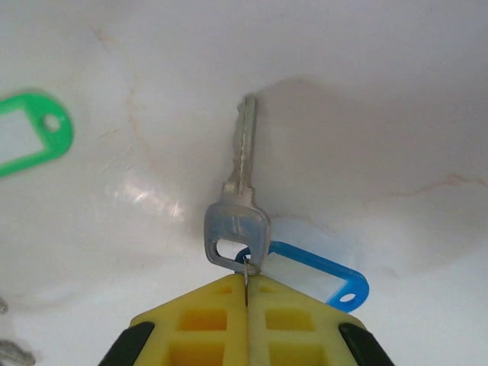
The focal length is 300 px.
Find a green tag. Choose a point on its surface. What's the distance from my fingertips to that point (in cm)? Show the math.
Where the fingertips would meet: pixel (246, 290), depth ≈ 9.4 cm
Green tag: pixel (36, 130), depth ≈ 9.9 cm
Forward = object depth - fingertip depth = 9.9 - 9.4 = 0.5 cm
Right of the fingertips ≈ -7.0 cm
Down from the fingertips ≈ -5.1 cm
Distance = sqrt(forward^2 + right^2 + down^2) = sqrt(0.5^2 + (-7.0)^2 + (-5.1)^2) = 8.7 cm
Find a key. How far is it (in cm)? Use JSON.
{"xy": [234, 219], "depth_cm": 10.2}
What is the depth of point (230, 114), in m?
0.095
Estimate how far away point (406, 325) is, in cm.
12.0
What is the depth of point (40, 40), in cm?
9.0
